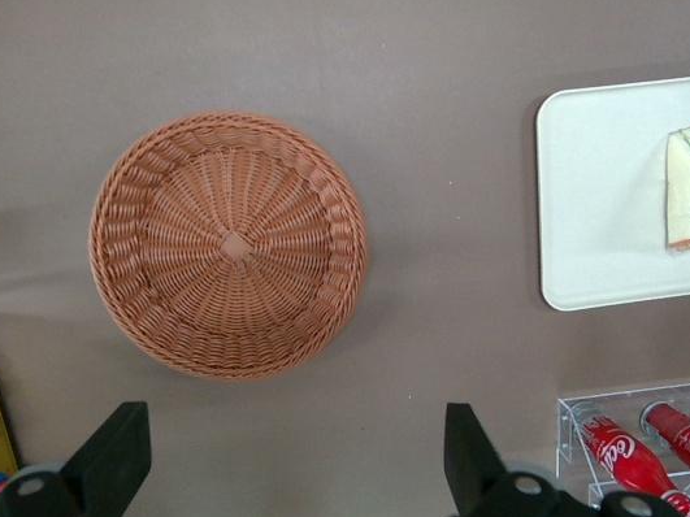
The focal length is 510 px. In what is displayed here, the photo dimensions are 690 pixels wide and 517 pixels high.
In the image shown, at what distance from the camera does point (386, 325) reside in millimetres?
625

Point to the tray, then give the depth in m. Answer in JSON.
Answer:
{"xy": [595, 191], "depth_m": 0.607}

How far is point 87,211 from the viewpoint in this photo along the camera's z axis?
1.866 ft

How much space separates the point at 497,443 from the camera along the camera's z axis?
67.1 centimetres

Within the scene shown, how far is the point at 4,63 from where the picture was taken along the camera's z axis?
0.530 meters

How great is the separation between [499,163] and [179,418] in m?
0.501

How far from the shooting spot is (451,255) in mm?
612

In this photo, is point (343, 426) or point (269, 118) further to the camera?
point (343, 426)

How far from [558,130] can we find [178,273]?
18.61 inches

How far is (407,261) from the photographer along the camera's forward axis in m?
0.609

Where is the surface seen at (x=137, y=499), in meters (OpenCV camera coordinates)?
(-0.269, 0.311, 0.649)

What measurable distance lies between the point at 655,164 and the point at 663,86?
90 millimetres

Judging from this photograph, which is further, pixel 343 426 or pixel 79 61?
pixel 343 426

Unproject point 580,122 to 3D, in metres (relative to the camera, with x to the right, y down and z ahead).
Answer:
(0.275, -0.159, 0.588)

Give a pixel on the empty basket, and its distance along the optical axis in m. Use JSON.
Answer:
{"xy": [229, 244], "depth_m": 0.579}

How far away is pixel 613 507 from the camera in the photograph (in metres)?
0.097

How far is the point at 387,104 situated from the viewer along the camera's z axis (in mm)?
569

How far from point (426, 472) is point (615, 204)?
1.367 ft

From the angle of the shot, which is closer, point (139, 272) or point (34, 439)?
point (139, 272)
